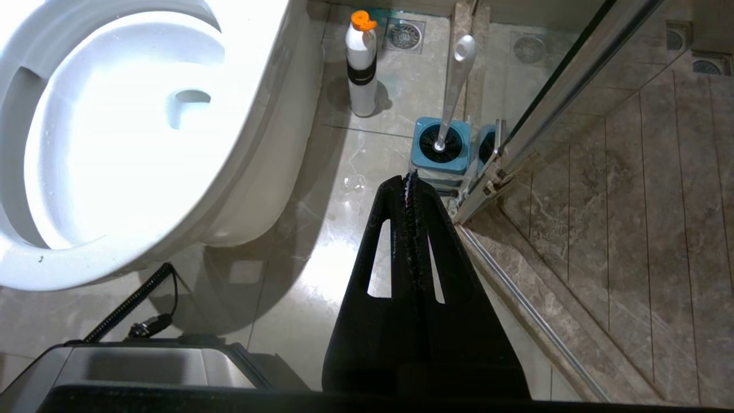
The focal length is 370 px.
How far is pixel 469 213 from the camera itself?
2.124 feet

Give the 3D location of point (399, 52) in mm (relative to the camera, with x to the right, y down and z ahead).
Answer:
(86, -383, 915)

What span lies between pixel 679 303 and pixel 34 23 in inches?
45.67

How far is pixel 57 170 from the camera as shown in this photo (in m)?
0.50

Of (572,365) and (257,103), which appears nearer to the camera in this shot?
(257,103)

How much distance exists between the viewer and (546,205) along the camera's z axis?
76.7cm

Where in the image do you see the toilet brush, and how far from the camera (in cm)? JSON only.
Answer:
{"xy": [456, 86], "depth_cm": 48.0}

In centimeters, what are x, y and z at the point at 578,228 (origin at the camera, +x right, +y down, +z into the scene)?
(44.2, 4.6, 75.0)

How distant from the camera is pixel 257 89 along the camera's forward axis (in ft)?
1.44

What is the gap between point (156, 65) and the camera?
0.60 m

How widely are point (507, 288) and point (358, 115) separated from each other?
1.631ft

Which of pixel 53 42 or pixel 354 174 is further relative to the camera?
pixel 354 174

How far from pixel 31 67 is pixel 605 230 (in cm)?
101.0

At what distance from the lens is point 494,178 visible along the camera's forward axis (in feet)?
1.70

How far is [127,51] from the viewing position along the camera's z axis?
572 mm

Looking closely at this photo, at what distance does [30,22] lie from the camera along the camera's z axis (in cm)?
47.9

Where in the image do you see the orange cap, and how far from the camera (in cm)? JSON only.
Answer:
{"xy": [362, 20], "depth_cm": 62.7}

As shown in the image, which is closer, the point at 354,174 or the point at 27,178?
the point at 27,178

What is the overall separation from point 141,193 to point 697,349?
3.324 feet
